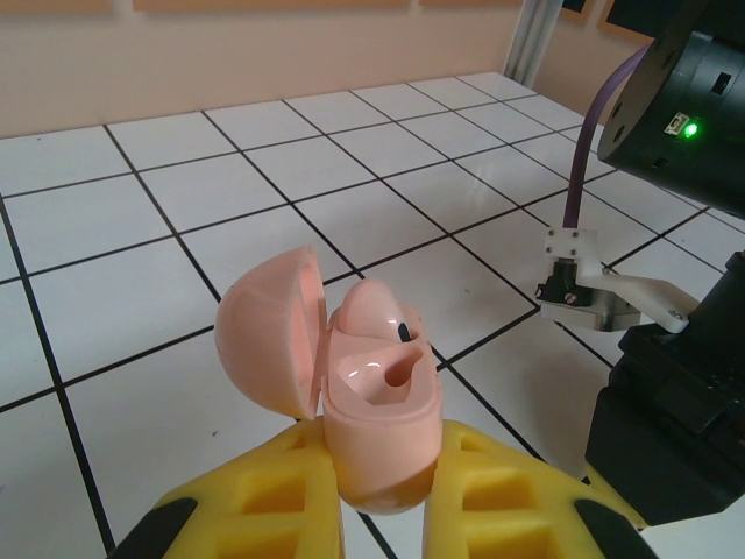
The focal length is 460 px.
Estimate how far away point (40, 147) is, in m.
0.411
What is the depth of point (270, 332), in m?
0.078
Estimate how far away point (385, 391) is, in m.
0.087
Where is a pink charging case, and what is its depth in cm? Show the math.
Location: (288, 360)
Edge pixels: (251, 270), (435, 463)
Size in the image = sqrt((435 - 251)^2 + (463 - 270)^2) = 267 px
True size ≈ 4.8 cm
Depth = focal length * true size / size in the image = 460 * 4.8 / 267 = 8.3 cm
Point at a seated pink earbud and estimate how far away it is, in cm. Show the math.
Location: (370, 313)
Edge pixels: (342, 304), (402, 312)
Size in the image = sqrt((402 - 342)^2 + (312 - 304)^2) = 61 px
True size ≈ 1.2 cm
Depth = focal length * true size / size in the image = 460 * 1.2 / 61 = 9.0 cm
